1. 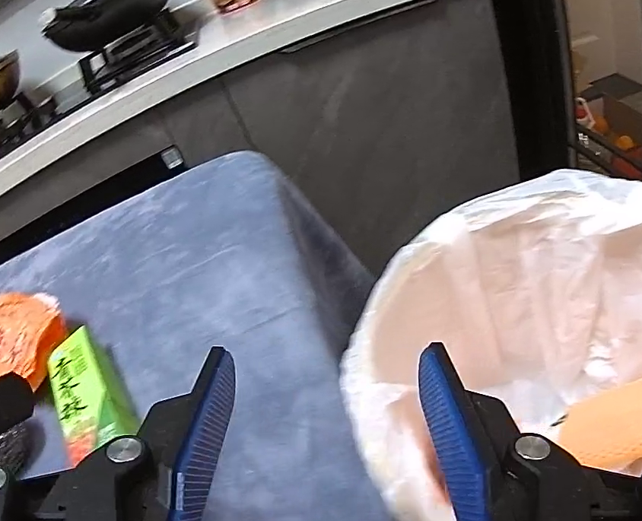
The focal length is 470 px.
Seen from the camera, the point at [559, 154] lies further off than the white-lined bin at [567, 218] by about 55 cm.
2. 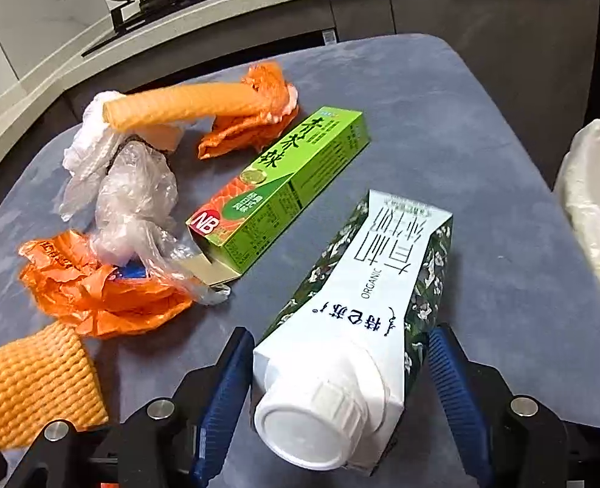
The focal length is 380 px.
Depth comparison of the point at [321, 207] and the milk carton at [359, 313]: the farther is the point at [321, 207].
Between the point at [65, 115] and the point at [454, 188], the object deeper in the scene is the point at [65, 115].
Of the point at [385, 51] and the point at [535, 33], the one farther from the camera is the point at [535, 33].
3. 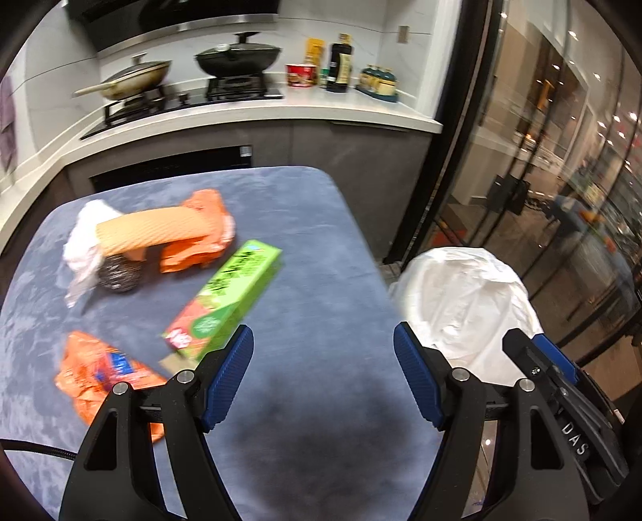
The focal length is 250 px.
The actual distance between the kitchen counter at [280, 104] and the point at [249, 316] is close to 61 cm.
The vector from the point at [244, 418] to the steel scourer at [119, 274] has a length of 20 cm.
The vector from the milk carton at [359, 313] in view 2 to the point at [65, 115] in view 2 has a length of 98 cm.
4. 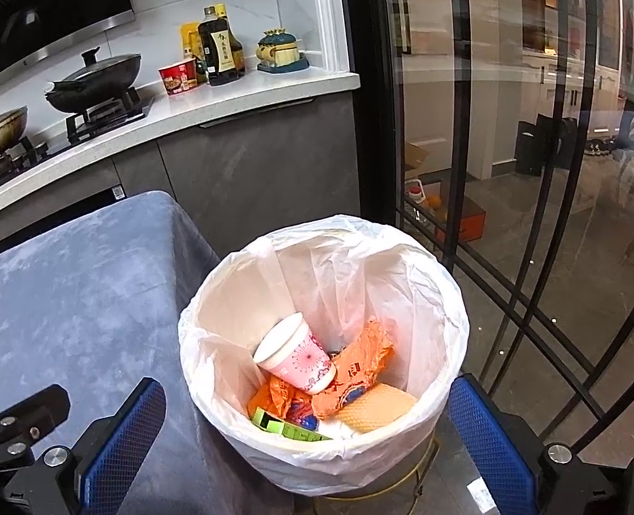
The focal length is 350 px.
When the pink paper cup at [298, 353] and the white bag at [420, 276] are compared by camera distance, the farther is the pink paper cup.
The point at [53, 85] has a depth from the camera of 53 cm.
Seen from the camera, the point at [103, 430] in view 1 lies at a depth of 24 cm.
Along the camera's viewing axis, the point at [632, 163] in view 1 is 66 cm out.
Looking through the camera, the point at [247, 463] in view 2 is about 16 cm away.
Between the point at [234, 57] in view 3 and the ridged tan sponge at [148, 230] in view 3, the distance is 70 cm.
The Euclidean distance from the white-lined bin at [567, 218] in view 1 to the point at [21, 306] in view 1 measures 44 cm.
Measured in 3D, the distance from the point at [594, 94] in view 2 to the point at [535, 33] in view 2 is 26 cm.
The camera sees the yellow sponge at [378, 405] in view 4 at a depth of 34 cm.
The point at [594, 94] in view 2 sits 69 cm from the camera.
